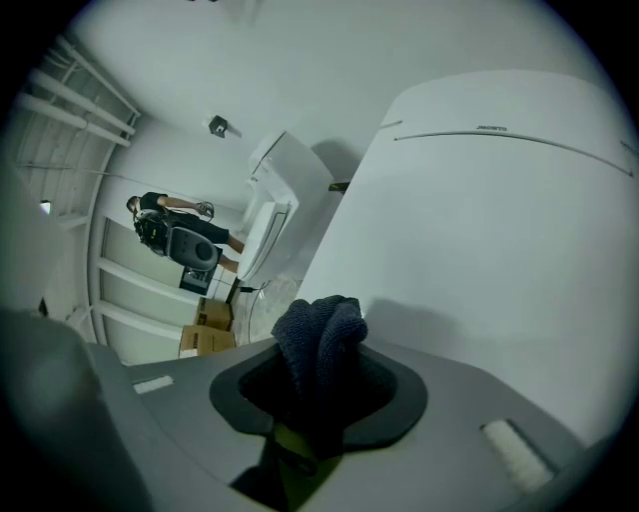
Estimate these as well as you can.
[request] So how far away from us is the point at [425, 240] in this picture? In millimetres, please. Leave out the unit.
[reply] 118
[request] The point at [221, 294]: more than 4000 millimetres from the lens or not? Answer yes or no.
[reply] no
[request] Depth check: is the point at [303, 158] in front of the point at [371, 286] from the camera's point of view? Answer yes or no.
[reply] no
[request] Please tell me the depth of the point at [211, 296] as seen from the camera. In millimetres, please. Leave out the unit.
[reply] 2242
[request] What depth would a depth sensor at the camera report for the point at [339, 290]? In millimetres, please. Leave out the unit.
[reply] 178
[request] I want to know how far the point at [427, 297] is from the camera. In millimetres, please. Leave out the unit.
[reply] 104
[request] Calculate the distance from the point at [371, 286] to the point at [425, 240]. In millimetres, please. Leave out the unit.
[reply] 68
